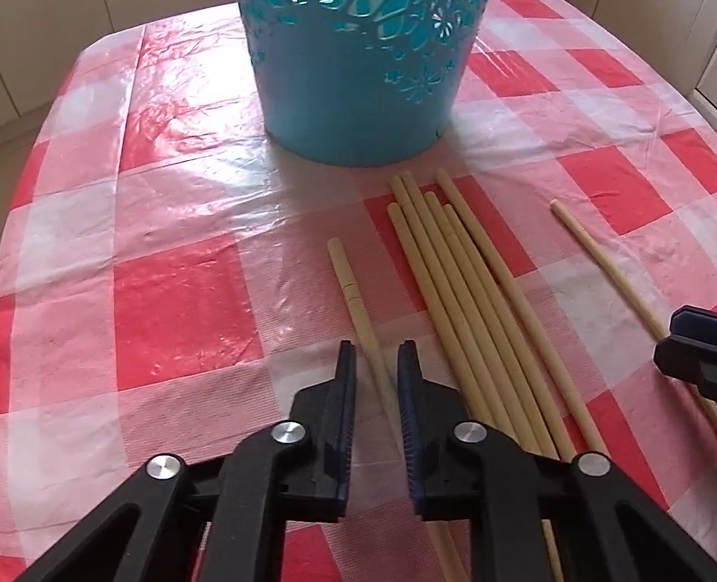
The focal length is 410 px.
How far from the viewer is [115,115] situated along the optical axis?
0.650 feet

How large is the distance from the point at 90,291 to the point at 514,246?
0.178m

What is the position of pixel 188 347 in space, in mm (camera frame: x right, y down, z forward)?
(-60, 21, 134)

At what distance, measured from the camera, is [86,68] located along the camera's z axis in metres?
0.230

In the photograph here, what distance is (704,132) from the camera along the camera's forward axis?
0.719 ft

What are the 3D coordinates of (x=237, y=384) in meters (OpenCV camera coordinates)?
(-0.040, 0.031, 0.128)

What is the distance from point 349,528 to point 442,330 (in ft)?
0.242

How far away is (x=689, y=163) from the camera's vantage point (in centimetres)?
19.8

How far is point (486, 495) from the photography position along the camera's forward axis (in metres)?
0.064

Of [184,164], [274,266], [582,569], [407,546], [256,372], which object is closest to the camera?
[582,569]

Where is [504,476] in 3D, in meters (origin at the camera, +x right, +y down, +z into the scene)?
(0.027, 0.036, 0.068)

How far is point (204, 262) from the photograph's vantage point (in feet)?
0.497

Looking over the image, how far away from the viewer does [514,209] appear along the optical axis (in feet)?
0.562

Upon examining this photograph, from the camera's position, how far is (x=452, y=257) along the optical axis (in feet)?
0.513

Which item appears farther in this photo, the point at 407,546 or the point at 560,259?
the point at 560,259

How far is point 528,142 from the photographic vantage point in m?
0.196

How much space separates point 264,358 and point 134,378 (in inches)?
1.91

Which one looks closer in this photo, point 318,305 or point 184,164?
point 318,305

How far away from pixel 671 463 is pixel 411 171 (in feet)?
0.565

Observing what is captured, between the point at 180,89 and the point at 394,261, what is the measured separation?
17.6 cm

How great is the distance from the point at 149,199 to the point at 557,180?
0.653 feet

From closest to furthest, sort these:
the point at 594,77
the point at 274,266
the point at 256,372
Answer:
the point at 256,372, the point at 274,266, the point at 594,77

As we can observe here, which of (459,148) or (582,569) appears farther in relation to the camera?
(459,148)
